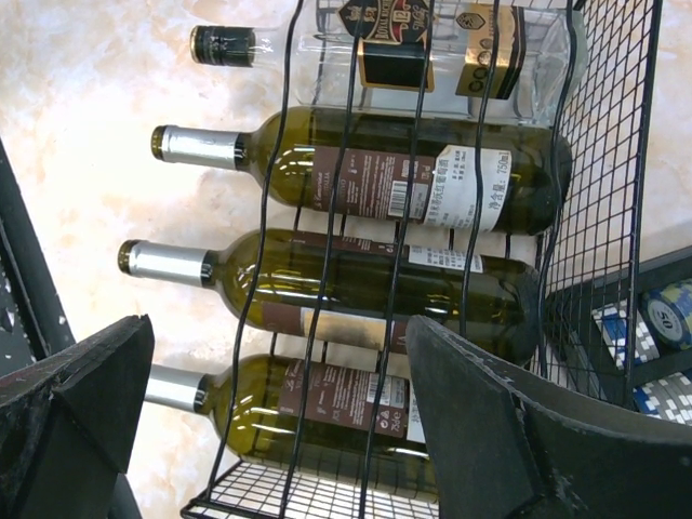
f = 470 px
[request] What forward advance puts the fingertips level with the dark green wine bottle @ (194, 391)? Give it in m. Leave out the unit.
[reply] 0.061
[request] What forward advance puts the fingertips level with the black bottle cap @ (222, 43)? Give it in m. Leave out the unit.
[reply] 0.283
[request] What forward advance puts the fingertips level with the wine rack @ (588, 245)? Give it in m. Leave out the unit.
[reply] 0.154
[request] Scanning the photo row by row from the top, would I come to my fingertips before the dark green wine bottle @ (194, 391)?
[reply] yep
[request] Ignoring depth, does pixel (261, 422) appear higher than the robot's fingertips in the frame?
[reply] nope
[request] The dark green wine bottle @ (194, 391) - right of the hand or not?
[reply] nope
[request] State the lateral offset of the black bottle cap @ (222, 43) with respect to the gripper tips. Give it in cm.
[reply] left 4.6
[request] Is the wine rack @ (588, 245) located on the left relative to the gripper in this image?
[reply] nope
